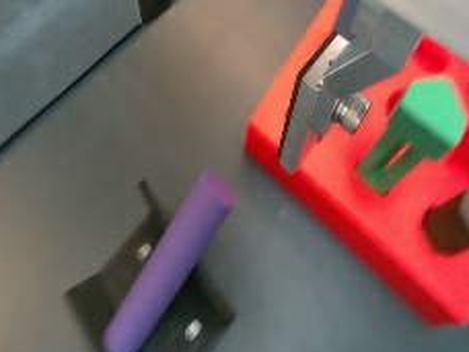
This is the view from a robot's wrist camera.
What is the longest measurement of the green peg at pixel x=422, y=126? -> 10.1 cm
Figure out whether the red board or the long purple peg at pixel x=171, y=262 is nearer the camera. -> the long purple peg
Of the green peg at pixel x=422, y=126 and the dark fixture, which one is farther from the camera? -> the dark fixture
